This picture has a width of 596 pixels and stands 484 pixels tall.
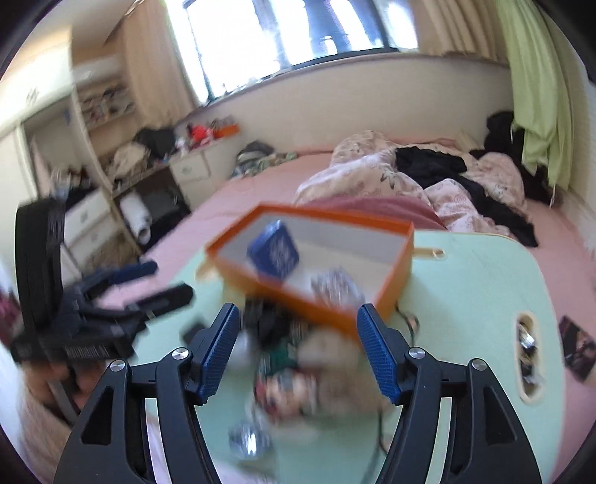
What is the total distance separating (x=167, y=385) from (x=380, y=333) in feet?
0.267

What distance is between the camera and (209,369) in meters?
0.070

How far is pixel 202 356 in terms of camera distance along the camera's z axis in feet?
0.236

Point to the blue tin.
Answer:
(274, 250)

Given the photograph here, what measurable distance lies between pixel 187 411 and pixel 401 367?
7.0cm

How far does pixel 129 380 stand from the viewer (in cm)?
5.5

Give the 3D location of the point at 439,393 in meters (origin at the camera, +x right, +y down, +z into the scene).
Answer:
(0.045, 0.043, 0.048)

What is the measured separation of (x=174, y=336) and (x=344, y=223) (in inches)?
12.10

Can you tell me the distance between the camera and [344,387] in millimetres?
170

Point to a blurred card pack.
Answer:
(333, 285)

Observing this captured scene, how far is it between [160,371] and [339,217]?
274mm

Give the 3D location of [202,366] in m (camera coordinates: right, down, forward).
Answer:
(-0.032, 0.040, 0.068)

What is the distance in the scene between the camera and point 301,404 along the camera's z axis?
16.0 cm

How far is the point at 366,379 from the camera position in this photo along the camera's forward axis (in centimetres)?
17.4

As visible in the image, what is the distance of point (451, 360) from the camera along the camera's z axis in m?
0.162

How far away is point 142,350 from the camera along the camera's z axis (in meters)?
0.301
